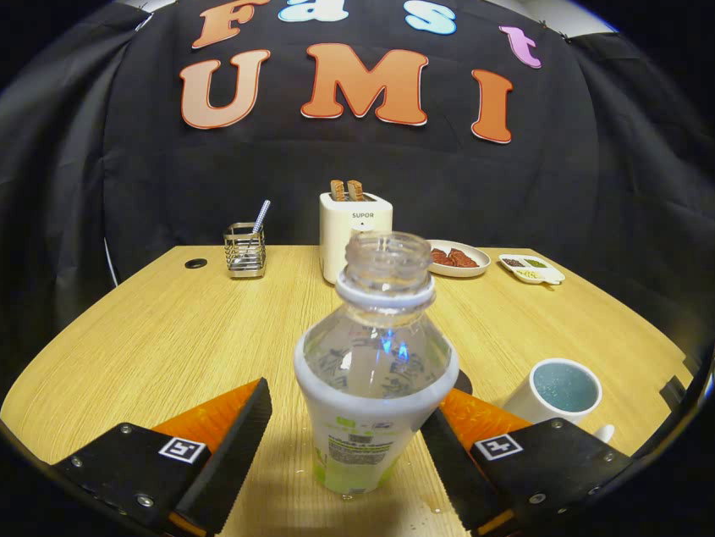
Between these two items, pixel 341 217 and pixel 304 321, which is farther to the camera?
pixel 341 217

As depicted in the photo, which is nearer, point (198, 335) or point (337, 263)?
point (198, 335)

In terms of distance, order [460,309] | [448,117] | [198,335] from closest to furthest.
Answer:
[198,335]
[460,309]
[448,117]

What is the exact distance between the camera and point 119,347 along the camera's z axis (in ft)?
0.857

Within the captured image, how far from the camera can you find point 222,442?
7.7cm

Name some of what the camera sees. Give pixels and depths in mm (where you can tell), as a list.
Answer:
- cup (562, 391)
- uncapped bottle (374, 376): 86 mm

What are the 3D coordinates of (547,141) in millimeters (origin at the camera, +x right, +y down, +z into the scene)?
(680, -512, 706)

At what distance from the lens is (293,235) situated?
28.96 inches

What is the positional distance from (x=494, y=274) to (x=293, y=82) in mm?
735

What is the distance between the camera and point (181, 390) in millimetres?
226

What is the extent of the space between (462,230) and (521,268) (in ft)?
0.934

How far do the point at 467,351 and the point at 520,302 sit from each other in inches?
7.52

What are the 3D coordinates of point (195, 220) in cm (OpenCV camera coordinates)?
(-45.9, -15.8, 68.5)

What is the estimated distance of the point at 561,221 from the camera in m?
0.836

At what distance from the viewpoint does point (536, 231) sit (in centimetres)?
83.8

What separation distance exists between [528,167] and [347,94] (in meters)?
0.629

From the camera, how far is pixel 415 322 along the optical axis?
0.303 feet

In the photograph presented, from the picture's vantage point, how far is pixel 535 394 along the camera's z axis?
0.506 feet
